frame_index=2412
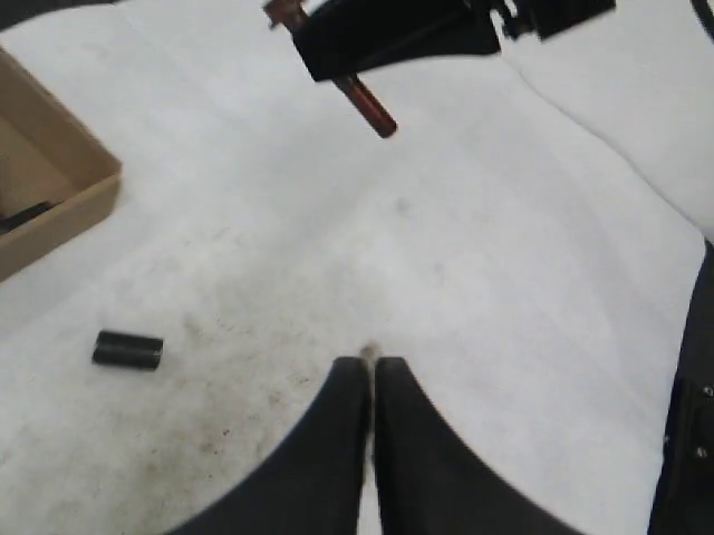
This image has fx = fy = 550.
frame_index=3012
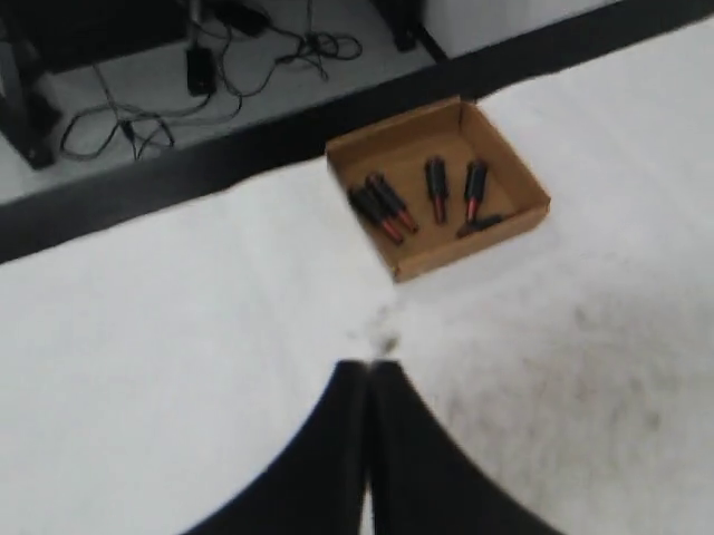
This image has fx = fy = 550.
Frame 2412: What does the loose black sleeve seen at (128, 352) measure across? 0.018m
